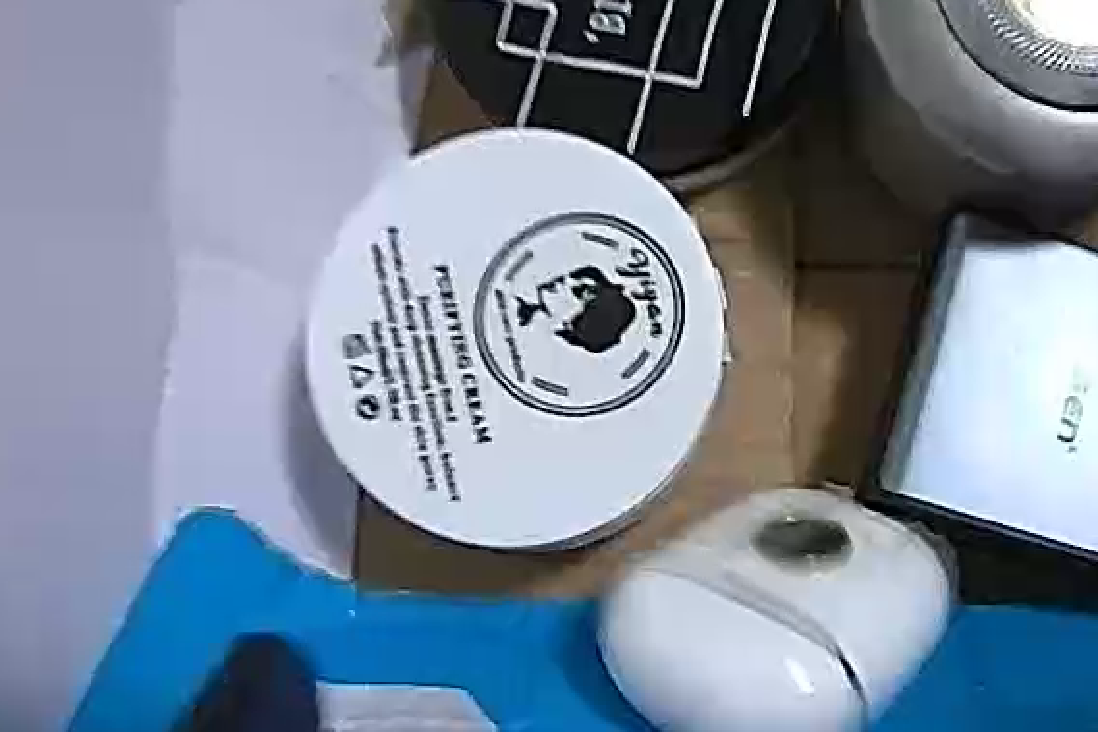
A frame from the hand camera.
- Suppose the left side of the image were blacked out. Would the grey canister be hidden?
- No
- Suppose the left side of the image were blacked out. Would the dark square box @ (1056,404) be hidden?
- No
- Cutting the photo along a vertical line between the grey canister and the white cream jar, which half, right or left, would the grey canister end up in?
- Right
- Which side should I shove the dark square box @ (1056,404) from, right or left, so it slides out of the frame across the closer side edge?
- Left
